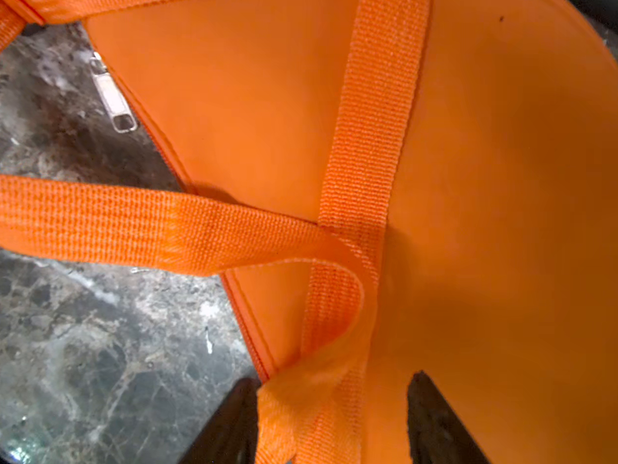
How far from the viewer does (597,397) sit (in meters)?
0.120

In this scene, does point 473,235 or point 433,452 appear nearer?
point 433,452

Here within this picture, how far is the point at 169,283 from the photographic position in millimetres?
153

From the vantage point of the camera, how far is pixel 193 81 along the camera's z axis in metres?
0.123

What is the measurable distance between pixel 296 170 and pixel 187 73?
0.053 metres

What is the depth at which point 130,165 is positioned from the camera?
0.490ft

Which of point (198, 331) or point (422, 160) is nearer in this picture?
point (422, 160)

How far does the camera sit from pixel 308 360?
124 millimetres

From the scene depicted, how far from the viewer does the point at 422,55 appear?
0.112m

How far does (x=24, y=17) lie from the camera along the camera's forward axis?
12.8 centimetres

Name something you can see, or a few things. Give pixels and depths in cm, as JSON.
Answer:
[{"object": "strap", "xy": [92, 214], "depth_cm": 10.6}]

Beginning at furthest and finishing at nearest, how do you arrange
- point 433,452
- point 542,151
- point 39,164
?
point 39,164 → point 542,151 → point 433,452

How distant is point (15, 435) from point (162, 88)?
0.160 metres

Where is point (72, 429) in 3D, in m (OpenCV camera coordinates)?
(-0.105, 0.082, 0.163)

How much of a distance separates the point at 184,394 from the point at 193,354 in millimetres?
17

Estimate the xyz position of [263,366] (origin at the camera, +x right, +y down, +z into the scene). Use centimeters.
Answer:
(-1.7, 4.8, 13.2)

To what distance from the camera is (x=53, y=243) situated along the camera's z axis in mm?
108

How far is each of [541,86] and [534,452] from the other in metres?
0.126
